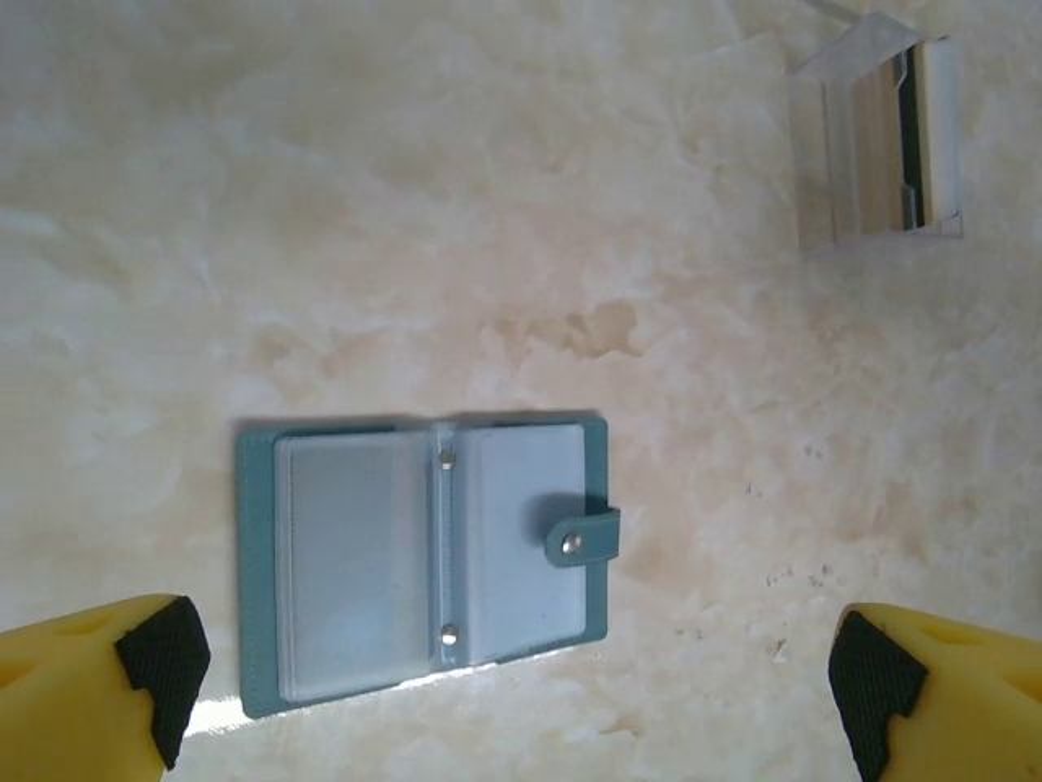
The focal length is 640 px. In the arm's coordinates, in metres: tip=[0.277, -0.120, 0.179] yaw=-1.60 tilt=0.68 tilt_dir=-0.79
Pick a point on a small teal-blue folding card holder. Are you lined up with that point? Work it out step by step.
Small teal-blue folding card holder: at (427, 557)
Going straight down, the gripper lands at: (305, 497)
Error right in the image: about 0.046 m
Error up in the image: about -0.027 m
Image right, in the arm's axes = (cos(yaw), sin(yaw)) = (cos(-1.60), sin(-1.60)) = (-0.029, -1.000)
Image up, in the arm's axes = (-sin(yaw), cos(yaw)) = (1.000, -0.029)
Move = error right * image right + error up * image up = 0.046 * (-0.029, -1.000) + (-0.027) * (1.000, -0.029) = (-0.028, -0.045) m
New position = tip + move = (0.277, -0.120) + (-0.028, -0.045) = (0.249, -0.165) m
Length of the move = sqrt((-0.028)^2 + (-0.045)^2) = 0.053 m
Lined up (within 0.02 m)? 0.053 >= 0.02, so no
